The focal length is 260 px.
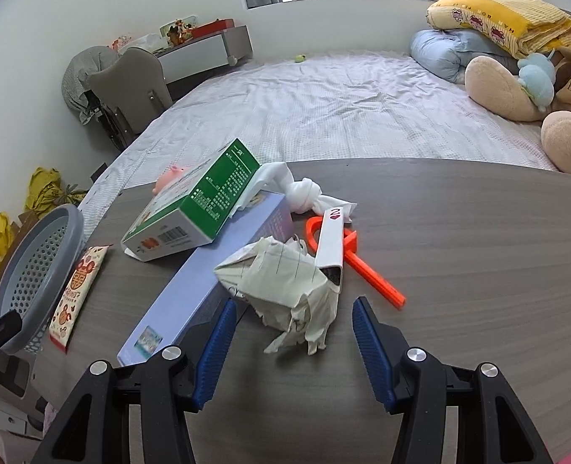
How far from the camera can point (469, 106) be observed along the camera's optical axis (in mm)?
573

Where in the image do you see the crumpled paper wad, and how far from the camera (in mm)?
(288, 283), 110 mm

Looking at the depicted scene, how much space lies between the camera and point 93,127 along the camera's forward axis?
1269mm

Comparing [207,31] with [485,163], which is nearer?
[485,163]

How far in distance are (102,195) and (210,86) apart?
799mm

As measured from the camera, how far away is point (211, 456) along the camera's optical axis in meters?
0.105

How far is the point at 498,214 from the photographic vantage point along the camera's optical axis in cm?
17.9

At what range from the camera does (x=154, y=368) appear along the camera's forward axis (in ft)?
0.210

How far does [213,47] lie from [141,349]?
141.8cm

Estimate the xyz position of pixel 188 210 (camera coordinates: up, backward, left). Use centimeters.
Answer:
(1.3, -14.2, 5.6)

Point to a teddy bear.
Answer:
(565, 83)

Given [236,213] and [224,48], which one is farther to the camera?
[224,48]

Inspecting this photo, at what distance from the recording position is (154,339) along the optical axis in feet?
0.394

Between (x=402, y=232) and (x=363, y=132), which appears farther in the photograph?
(x=363, y=132)

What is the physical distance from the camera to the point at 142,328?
0.126m

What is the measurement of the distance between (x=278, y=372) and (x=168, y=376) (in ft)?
0.303

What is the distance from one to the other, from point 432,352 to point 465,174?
197 millimetres

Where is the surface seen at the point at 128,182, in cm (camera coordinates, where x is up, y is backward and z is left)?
(13.0, -56.1, 40.0)

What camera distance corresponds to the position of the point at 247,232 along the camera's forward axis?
160mm
